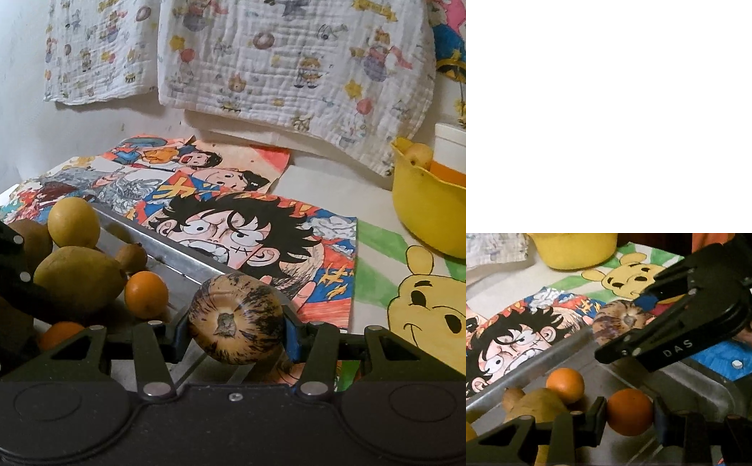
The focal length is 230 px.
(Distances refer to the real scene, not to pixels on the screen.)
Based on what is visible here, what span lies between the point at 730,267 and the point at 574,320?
0.222 m

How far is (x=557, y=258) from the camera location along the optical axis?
16.92 inches

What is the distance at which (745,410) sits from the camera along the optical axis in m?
0.165

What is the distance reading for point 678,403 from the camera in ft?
0.651

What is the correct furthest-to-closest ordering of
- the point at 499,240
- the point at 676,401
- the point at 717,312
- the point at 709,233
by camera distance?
1. the point at 709,233
2. the point at 499,240
3. the point at 676,401
4. the point at 717,312

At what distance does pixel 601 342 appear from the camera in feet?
0.707

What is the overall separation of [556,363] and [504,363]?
0.074m

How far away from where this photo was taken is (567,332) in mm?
306

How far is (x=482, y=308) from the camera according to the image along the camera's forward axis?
39.5 cm

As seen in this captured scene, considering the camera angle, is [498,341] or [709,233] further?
[709,233]

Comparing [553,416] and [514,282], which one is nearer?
[553,416]

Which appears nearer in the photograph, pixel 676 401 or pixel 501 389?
pixel 676 401

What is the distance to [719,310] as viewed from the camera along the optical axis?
12.6 cm

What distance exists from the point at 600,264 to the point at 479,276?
268mm

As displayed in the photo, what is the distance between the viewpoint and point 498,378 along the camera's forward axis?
231mm

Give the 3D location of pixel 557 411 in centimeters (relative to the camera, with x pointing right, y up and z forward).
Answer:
(-3.7, -4.3, 15.8)

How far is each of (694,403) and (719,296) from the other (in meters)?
0.103

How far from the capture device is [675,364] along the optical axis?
0.723 feet

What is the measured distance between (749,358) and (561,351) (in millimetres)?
202

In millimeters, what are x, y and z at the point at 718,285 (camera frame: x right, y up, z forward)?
(76, 45, 145)

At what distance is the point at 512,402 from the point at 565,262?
325 mm

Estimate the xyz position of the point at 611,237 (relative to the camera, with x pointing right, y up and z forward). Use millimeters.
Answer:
(1, 223, 429)

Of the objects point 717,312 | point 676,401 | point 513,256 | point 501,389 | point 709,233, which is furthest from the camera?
point 709,233
